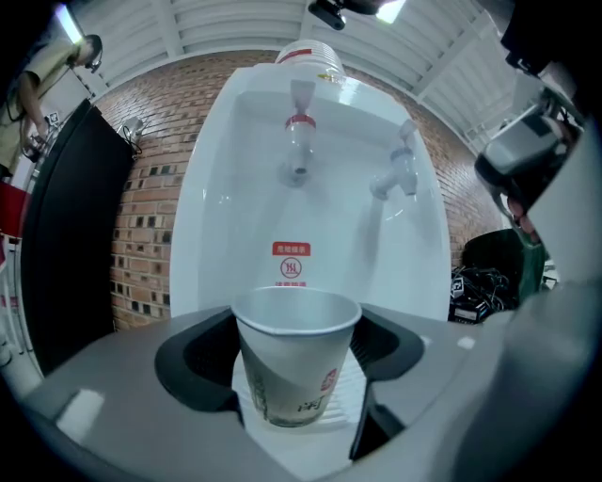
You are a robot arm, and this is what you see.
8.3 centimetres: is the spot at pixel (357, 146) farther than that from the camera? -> yes
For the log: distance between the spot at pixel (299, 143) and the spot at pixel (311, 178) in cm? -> 4.5 centimetres
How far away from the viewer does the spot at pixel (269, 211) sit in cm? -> 12.9 centimetres
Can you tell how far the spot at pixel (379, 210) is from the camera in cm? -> 15.4 centimetres
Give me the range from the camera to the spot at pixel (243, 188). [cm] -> 12.6 centimetres
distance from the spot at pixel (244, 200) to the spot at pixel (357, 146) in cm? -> 15.5 centimetres
